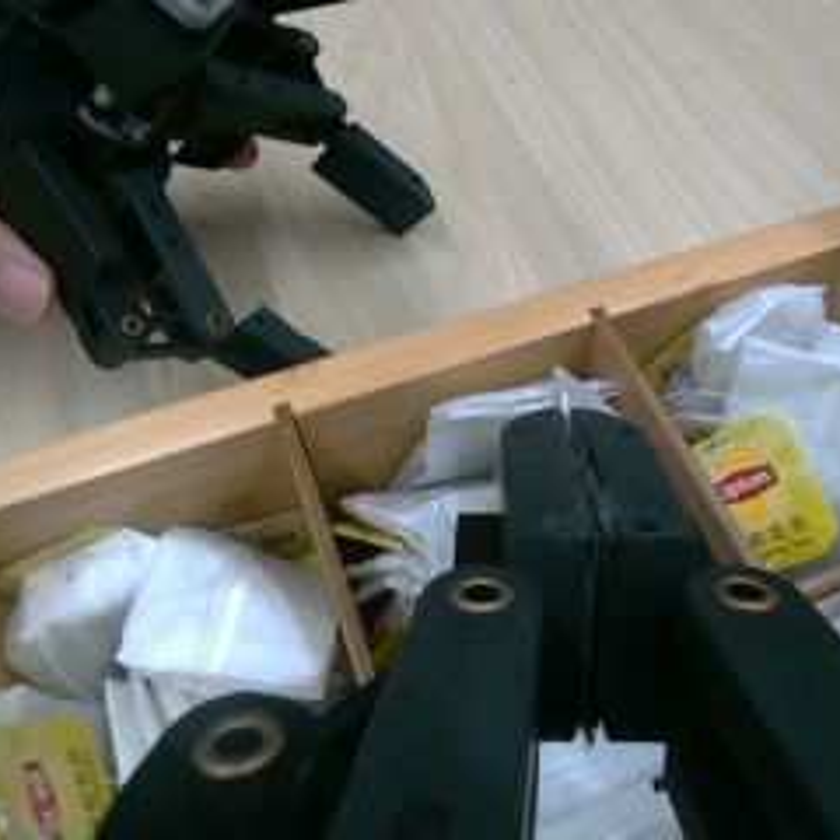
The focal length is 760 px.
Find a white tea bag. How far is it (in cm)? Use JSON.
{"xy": [82, 589], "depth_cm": 15.1}
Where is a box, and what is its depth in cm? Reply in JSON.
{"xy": [274, 446], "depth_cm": 15.6}
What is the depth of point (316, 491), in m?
0.145
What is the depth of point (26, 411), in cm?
23.7
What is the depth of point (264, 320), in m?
0.207
